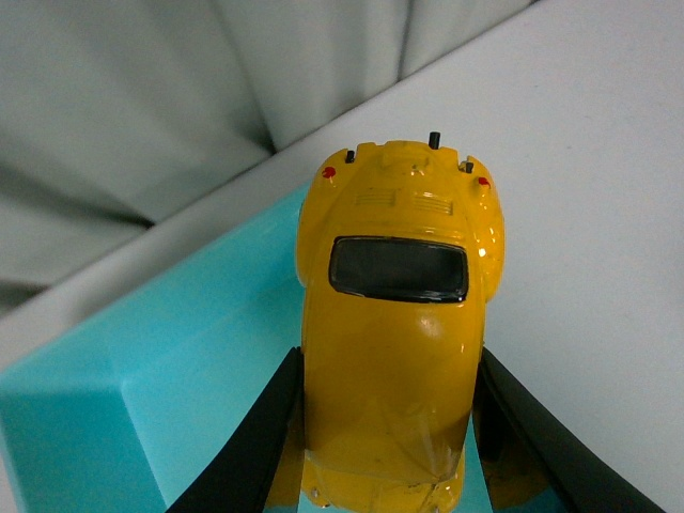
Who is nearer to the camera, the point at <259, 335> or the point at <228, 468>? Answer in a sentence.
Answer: It's the point at <228, 468>.
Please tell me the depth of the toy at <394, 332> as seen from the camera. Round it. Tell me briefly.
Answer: About 8 cm from the camera.
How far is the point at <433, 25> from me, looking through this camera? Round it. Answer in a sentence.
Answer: The camera is 32 cm from the point at <433, 25>.
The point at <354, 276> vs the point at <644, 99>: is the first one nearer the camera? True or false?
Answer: True
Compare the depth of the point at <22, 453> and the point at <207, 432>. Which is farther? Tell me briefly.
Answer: Probably the point at <207, 432>.
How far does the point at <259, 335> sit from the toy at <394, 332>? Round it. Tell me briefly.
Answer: Approximately 26 cm.
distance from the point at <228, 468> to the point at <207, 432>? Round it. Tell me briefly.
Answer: 28 cm or so.
